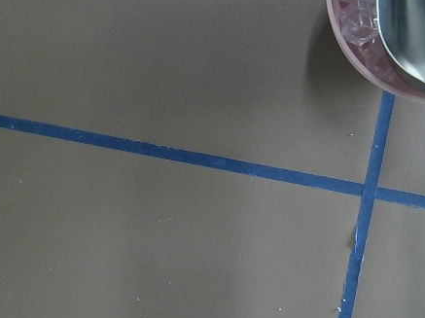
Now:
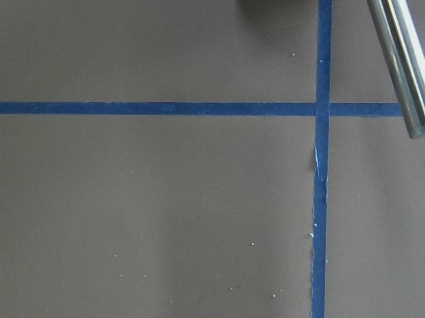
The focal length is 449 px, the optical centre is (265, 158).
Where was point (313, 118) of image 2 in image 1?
[359, 198]
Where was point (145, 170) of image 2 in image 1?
[184, 219]
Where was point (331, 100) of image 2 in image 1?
[379, 184]
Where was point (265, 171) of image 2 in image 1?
[305, 241]
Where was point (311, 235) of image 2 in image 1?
[338, 310]
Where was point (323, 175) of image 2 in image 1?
[359, 254]
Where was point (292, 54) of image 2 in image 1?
[350, 134]
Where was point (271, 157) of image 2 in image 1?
[313, 228]
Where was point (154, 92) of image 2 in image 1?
[207, 144]
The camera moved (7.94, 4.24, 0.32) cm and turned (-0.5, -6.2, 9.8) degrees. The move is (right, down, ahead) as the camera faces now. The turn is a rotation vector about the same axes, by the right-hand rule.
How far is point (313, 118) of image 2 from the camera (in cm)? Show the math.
In image 1: (359, 198)
Lens distortion: small
With the camera's turn undone = (359, 198) rotated by (0.5, 6.2, -9.8) degrees = (416, 174)
Disparity in x = 416 - 313 = 103 px
Pixels from centre = 416 - 265 = 151 px
Depth = (focal length × move right - pixels from centre × move ahead) / disparity = (449 × 7.94 - 151 × 0.32) / 103 = (3565.06 - 48.32) / 103 = 3516.74 / 103 = 34.1 cm
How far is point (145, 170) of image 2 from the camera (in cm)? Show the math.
In image 1: (184, 219)
Lens distortion: small
With the camera's turn undone = (184, 219) rotated by (0.5, 6.2, -9.8) degrees = (244, 223)
Disparity in x = 244 - 145 = 99 px
Pixels from centre = 244 - 265 = -21 px
Depth = (focal length × move right - pixels from centre × move ahead) / disparity = (449 × 7.94 - (-21) × 0.32) / 99 = (3565.06 - (-6.72)) / 99 = 3571.78 / 99 = 36.1 cm
